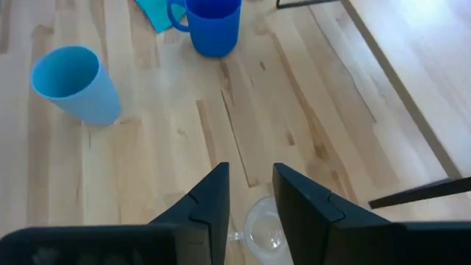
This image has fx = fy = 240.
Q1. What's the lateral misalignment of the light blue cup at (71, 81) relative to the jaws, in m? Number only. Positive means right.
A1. -0.234

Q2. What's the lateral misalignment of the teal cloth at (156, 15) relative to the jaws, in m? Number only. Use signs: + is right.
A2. -0.157

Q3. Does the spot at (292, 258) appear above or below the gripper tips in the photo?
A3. below

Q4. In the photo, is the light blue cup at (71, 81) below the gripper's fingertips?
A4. no

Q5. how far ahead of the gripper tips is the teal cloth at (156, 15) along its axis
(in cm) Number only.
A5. 39.8

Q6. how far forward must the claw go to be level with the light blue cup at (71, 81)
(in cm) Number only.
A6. 23.2

